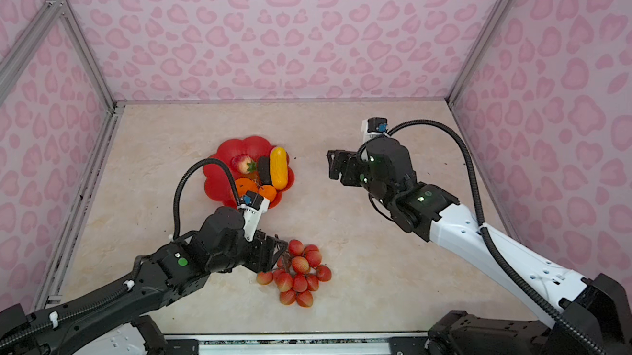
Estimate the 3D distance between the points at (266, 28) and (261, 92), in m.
0.254
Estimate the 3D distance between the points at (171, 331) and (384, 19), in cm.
98.1
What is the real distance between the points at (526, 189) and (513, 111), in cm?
21.6
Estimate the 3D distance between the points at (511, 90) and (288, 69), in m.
0.639
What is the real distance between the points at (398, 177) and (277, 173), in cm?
42.2
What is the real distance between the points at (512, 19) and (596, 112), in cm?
35.3
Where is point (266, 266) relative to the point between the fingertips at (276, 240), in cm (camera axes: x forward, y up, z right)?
-9.1, -2.3, -2.2
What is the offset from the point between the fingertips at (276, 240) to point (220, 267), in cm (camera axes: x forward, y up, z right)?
-14.0, -0.7, -10.5
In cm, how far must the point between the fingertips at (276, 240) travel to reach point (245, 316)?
19.2
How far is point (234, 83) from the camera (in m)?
1.220
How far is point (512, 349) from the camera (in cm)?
51.7
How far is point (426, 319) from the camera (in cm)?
80.7
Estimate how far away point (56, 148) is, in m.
0.981
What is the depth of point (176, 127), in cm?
117.1
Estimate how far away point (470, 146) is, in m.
1.167
